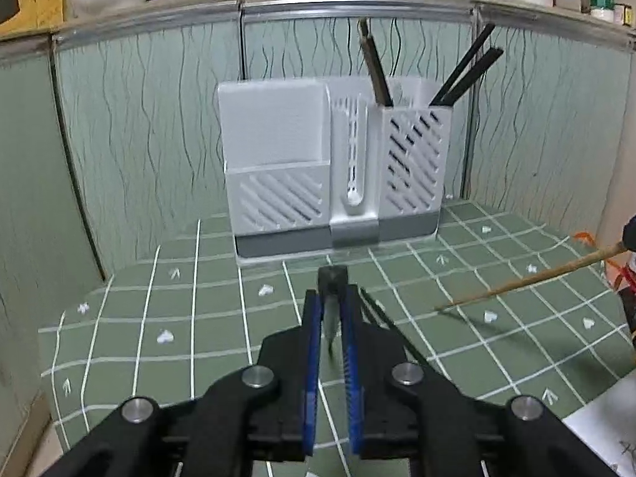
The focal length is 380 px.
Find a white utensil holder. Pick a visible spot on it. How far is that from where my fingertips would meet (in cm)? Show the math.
Where the fingertips would meet: at (326, 309), depth ≈ 13.1 cm
White utensil holder: at (367, 180), depth ≈ 40.6 cm
Ahead = object depth − fingertip depth = 40.6 − 13.1 = 27.5 cm
Right of the fingertips ≈ 4.3 cm
Down from the fingertips ≈ -6.5 cm
Straight-line distance = √(ahead² + right² + down²) = √(27.5² + 4.3² + (-6.5)²) = 28.6 cm
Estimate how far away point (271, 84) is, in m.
0.363
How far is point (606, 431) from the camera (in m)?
0.198
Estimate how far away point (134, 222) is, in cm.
83.6
